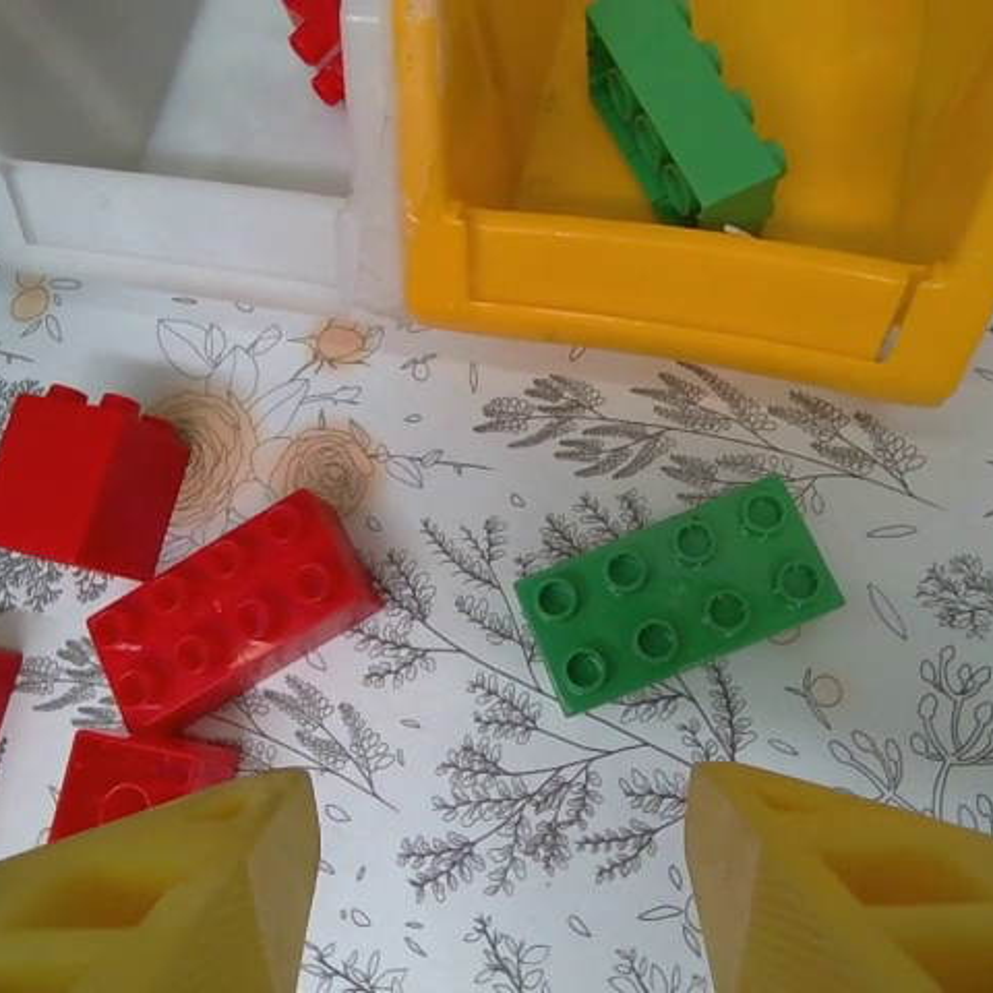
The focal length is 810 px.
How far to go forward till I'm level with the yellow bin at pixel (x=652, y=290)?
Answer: 0.103 m.
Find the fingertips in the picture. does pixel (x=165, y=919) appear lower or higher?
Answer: Lower.
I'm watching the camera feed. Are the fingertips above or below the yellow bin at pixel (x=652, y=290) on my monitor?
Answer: Below.
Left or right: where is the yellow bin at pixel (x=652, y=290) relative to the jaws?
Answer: Right.
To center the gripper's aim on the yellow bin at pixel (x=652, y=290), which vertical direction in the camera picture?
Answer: Up.
